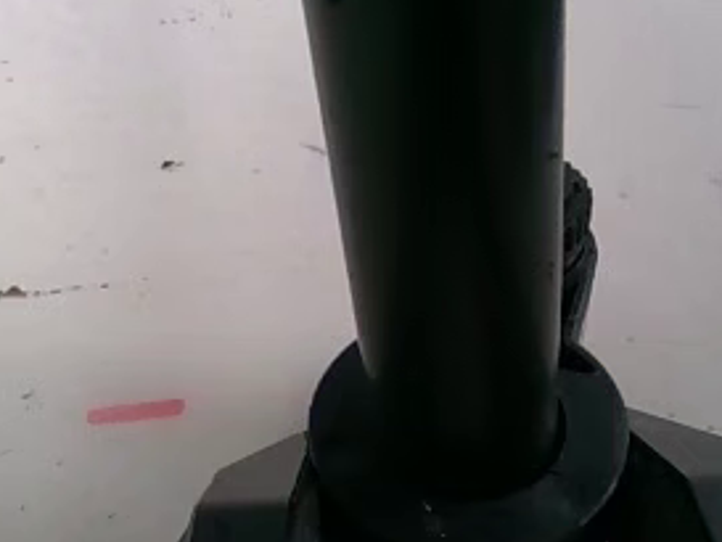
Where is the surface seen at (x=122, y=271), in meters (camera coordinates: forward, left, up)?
(0.139, 0.032, 0.000)

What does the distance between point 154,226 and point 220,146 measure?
0.019 m

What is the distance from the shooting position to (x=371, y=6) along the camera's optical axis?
0.062 m

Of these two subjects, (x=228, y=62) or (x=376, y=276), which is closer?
(x=376, y=276)

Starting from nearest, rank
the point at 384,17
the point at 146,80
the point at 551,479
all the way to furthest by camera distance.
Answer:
the point at 384,17 → the point at 551,479 → the point at 146,80

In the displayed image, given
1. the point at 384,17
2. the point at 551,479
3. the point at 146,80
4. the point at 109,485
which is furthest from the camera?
the point at 146,80

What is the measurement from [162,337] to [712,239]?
76 millimetres

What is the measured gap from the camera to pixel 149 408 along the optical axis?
0.404 feet

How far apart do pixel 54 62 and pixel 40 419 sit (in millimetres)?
73

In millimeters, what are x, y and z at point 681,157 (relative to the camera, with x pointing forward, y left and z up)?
(158, -48, 17)

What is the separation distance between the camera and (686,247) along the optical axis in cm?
14.4

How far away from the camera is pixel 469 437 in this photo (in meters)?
0.079

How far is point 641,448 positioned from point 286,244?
7.0 centimetres

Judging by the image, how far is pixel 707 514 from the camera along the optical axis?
7.2cm

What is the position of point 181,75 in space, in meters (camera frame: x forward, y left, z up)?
(0.171, 0.029, 0.031)

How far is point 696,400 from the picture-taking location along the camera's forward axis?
125 mm

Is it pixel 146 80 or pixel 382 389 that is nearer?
pixel 382 389

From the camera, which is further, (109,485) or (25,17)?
(25,17)

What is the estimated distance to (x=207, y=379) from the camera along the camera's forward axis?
0.126 metres

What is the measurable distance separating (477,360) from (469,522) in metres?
0.014

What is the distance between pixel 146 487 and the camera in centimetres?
11.5

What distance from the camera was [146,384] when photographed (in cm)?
12.6
